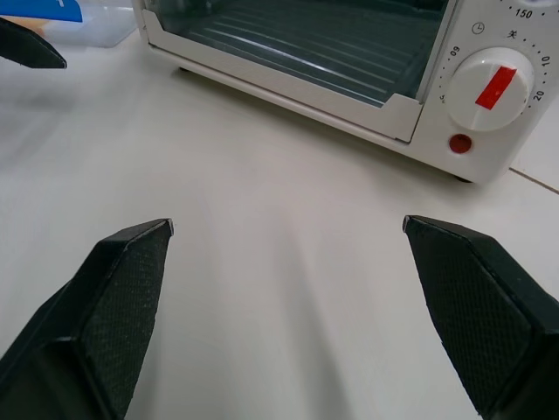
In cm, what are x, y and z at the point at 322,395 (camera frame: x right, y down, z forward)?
(2.0, 7.8, 14.3)

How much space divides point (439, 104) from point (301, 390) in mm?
166

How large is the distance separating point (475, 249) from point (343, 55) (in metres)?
0.256

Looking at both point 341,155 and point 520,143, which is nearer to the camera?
point 520,143

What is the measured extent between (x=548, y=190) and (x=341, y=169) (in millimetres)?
135

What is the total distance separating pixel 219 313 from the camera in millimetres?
170

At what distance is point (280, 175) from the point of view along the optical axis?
0.782 ft

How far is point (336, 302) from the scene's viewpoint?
171 millimetres

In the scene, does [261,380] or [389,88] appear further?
[389,88]

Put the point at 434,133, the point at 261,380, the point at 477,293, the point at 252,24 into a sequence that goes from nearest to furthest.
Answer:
the point at 477,293, the point at 261,380, the point at 434,133, the point at 252,24

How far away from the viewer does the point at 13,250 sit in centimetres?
20.2

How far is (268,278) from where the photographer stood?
18.3cm

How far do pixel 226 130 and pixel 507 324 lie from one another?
0.808 feet

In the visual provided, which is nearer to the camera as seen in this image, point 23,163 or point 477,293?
point 477,293

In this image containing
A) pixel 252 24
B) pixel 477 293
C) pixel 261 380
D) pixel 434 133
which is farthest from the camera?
pixel 252 24

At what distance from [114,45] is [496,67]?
395 millimetres

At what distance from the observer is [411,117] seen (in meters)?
0.209

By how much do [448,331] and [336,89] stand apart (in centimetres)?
19.1

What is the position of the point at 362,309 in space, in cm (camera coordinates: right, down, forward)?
(4.3, 4.9, 16.7)

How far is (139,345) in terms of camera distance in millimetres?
75

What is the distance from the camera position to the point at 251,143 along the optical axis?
0.264 m

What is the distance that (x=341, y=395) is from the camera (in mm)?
143

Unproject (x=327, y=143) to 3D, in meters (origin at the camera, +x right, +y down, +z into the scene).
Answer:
(0.040, -0.050, 0.261)
